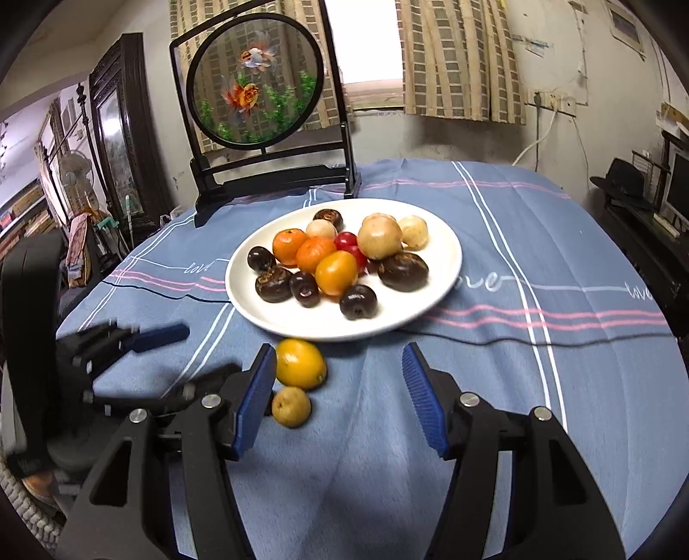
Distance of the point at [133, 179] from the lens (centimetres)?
The camera is 115.4 cm from the point at [133, 179].
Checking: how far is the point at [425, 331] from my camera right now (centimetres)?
About 21.1 cm.
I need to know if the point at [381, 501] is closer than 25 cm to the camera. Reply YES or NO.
YES.
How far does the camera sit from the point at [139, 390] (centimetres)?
Maybe 18.7 cm.
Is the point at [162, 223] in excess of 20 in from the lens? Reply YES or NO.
YES.
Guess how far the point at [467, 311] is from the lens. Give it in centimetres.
About 21.4 cm.
